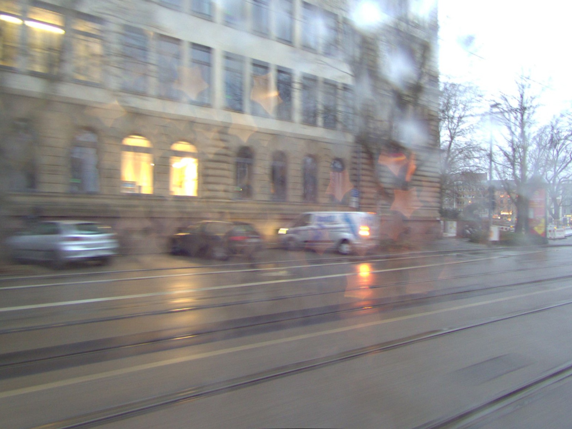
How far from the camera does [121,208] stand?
16780mm

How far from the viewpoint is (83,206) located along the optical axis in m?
16.2

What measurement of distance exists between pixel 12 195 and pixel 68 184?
2002 millimetres

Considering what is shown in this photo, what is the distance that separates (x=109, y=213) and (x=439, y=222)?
27.2 metres

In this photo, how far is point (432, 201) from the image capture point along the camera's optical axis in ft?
89.9

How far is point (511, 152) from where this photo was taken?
2415cm

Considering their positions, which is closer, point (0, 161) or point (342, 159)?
point (0, 161)

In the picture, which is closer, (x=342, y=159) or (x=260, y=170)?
(x=260, y=170)

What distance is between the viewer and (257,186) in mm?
20467

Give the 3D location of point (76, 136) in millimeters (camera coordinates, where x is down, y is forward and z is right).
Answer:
(-3519, 17100, -9840)

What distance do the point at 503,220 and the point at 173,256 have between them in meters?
39.8

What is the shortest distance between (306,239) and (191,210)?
619 centimetres

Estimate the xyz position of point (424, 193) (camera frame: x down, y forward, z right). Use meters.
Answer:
(-1.56, 27.12, 10.91)

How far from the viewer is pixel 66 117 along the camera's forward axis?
16.0 meters

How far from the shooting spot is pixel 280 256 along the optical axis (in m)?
13.9

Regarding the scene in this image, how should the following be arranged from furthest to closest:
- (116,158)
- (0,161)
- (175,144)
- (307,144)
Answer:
(307,144) → (175,144) → (116,158) → (0,161)

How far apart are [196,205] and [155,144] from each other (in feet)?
11.4

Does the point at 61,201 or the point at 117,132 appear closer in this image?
the point at 61,201

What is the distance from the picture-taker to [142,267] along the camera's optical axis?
1107 centimetres

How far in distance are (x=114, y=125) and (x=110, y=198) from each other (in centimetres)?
328

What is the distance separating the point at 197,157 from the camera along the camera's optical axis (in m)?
18.9

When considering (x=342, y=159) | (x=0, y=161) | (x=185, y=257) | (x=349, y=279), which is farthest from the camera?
(x=342, y=159)

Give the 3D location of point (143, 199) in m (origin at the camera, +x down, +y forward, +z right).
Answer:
(-0.68, 17.52, -6.92)
